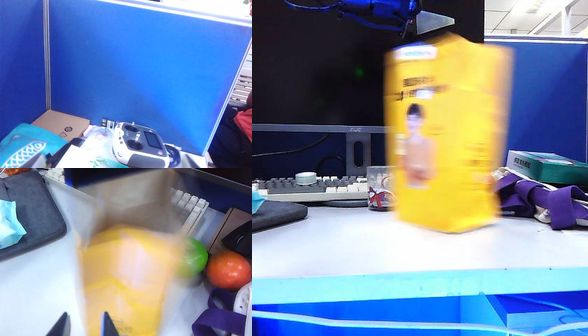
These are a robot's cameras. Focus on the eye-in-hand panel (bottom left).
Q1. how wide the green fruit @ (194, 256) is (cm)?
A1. roughly 4.7 centimetres

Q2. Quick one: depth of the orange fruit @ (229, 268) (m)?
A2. Its depth is about 0.402 metres.

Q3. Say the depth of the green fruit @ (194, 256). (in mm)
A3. The green fruit @ (194, 256) sits about 429 millimetres away.

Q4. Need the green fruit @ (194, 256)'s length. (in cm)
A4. Around 7.2 centimetres, longest side.

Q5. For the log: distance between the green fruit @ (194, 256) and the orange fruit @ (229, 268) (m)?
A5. Approximately 0.061 metres.

